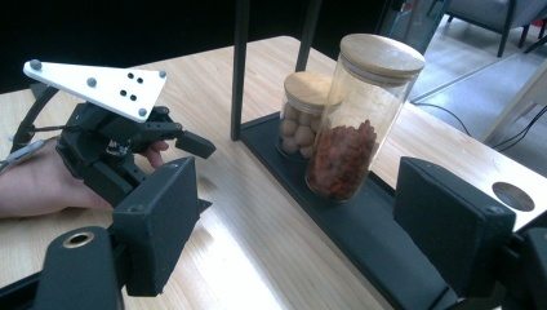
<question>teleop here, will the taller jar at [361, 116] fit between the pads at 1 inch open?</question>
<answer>No</answer>
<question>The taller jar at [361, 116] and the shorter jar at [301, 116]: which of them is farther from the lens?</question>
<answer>The shorter jar is the farther one.</answer>
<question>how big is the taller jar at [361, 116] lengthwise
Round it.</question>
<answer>6 inches, roughly.</answer>
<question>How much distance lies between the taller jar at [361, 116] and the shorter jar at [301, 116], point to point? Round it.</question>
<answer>Somewhere around 3 inches.</answer>
